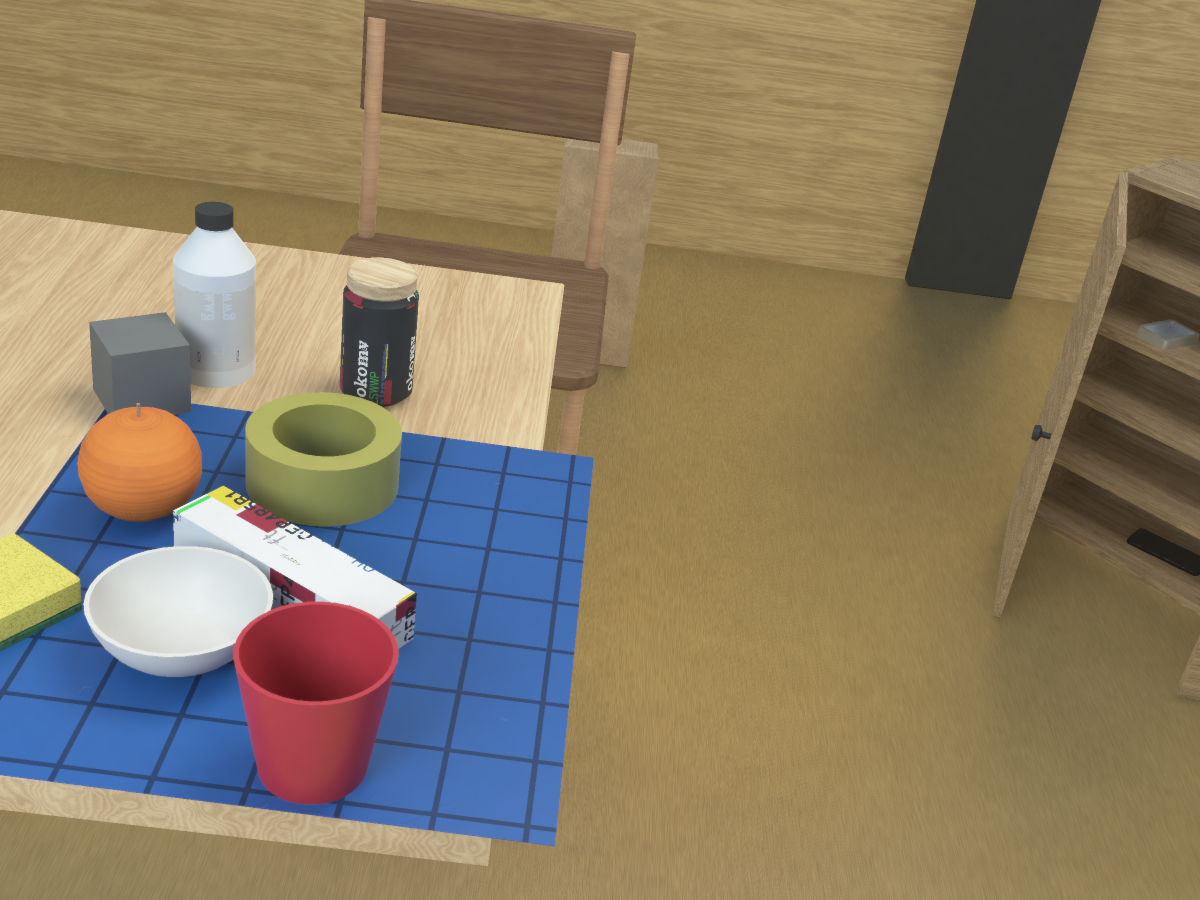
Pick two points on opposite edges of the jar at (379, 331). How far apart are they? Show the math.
Actual span ≈ 5.9 cm
Edge pixels: (342, 330), (415, 333)
Span in the image = √((415 - 342)² + (333 - 330)²) = 73 px
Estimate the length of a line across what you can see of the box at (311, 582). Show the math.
Actual span ≈ 18.6 cm
Edge pixels: (178, 509), (411, 638)
Span in the image = √((411 - 178)² + (638 - 509)²) = 266 px
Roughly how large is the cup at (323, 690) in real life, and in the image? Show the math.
Actual span ≈ 11.2 cm
Edge pixels: (304, 602), (346, 795)
Span in the image = √((346 - 304)² + (795 - 602)²) = 198 px
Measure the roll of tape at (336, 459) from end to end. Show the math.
Actual span ≈ 11.1 cm
Edge pixels: (245, 459), (399, 459)
Span in the image = 399 - 245 = 154 px
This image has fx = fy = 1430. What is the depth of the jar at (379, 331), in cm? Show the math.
Depth = focal length · actual span / span in the image = 1430 · 5.9 / 73 = 115.6 cm
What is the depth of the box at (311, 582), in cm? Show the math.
Depth = focal length · actual span / span in the image = 1430 · 18.6 / 266 = 100.0 cm
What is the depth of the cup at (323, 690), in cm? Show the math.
Depth = focal length · actual span / span in the image = 1430 · 11.2 / 198 = 80.9 cm
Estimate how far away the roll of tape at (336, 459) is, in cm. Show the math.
Depth = focal length · actual span / span in the image = 1430 · 11.1 / 154 = 103.1 cm
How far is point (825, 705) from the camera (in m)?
2.209
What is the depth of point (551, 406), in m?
2.912
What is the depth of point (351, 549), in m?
1.020
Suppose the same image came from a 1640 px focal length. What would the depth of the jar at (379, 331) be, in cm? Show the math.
Depth = focal length · actual span / span in the image = 1640 · 5.9 / 73 = 132.5 cm
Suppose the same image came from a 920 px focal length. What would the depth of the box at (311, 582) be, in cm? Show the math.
Depth = focal length · actual span / span in the image = 920 · 18.6 / 266 = 64.3 cm
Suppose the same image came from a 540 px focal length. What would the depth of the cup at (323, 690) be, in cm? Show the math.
Depth = focal length · actual span / span in the image = 540 · 11.2 / 198 = 30.5 cm
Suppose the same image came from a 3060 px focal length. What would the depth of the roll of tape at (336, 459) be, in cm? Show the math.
Depth = focal length · actual span / span in the image = 3060 · 11.1 / 154 = 220.6 cm
